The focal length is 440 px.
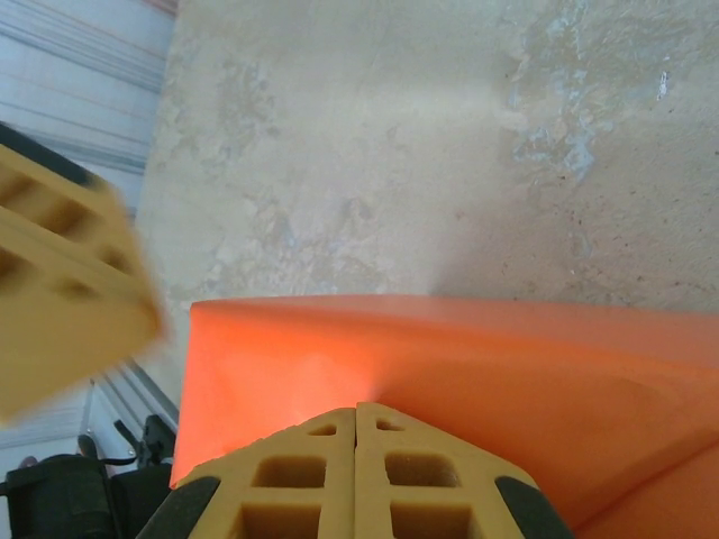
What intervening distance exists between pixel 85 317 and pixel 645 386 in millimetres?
97

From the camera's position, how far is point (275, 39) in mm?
404

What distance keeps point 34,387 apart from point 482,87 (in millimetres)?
253

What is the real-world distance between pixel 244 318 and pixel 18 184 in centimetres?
6.4

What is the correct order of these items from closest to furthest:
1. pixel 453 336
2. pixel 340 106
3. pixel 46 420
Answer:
pixel 453 336
pixel 340 106
pixel 46 420

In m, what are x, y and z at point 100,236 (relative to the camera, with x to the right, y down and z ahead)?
(-0.057, -0.007, 0.097)

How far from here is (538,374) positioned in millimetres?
74

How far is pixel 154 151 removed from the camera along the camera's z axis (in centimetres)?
57.2

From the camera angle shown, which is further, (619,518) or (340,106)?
(340,106)

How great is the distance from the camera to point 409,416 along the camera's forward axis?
0.090 meters

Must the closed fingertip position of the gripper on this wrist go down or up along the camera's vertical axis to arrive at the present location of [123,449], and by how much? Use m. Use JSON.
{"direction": "down", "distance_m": 0.201}

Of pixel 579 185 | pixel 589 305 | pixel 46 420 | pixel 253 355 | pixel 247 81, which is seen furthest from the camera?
pixel 46 420

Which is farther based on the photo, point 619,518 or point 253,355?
point 253,355

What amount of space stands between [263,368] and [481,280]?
0.158m

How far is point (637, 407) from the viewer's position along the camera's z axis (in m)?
0.065

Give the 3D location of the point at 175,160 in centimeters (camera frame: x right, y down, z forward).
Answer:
(-21.6, -12.7, 52.5)

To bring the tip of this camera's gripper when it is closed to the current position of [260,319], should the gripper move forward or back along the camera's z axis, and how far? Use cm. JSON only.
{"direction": "forward", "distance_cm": 3.4}

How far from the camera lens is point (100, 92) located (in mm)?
566

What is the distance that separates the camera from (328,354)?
0.106 metres

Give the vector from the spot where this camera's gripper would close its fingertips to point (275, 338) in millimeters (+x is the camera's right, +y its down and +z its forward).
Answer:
(-23, -14, 26)

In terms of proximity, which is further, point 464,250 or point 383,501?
point 464,250

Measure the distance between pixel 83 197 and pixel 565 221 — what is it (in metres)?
0.204

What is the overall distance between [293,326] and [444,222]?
0.553 feet

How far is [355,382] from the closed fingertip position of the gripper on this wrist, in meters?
0.010

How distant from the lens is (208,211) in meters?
0.461

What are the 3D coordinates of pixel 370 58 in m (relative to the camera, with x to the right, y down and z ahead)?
(0.010, -0.151, 0.320)

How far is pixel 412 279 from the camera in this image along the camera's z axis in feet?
0.913
